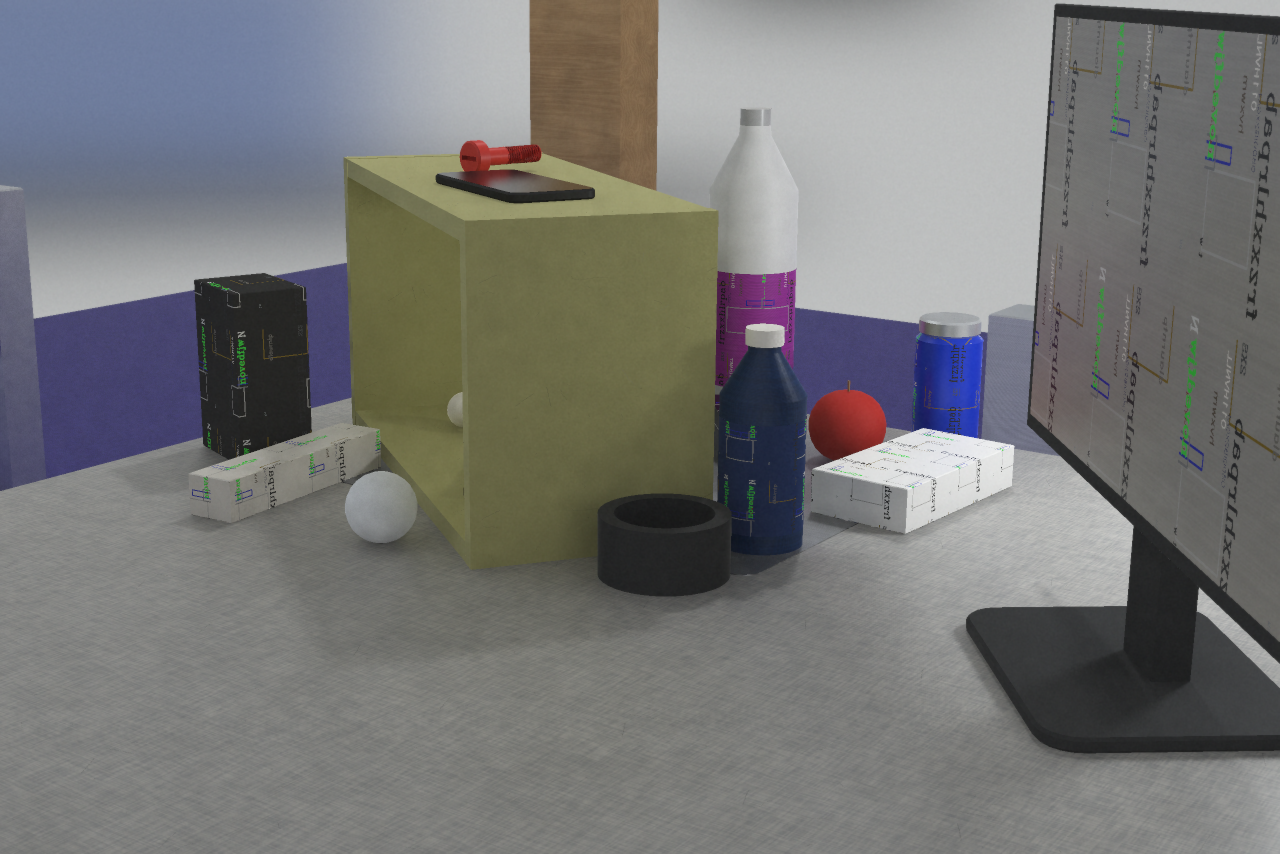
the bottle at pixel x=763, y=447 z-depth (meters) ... 1.3
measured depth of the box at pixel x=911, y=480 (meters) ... 1.4
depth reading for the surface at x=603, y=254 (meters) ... 1.3
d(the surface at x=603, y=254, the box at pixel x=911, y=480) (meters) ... 0.3
